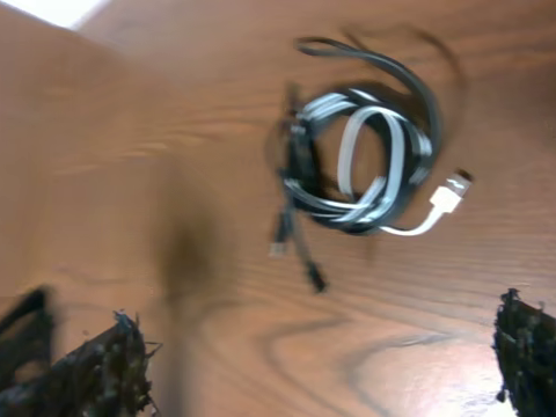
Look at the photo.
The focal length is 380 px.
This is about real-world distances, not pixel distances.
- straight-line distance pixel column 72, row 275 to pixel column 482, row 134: 70 cm
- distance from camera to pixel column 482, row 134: 24 cm
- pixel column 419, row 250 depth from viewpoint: 26 cm
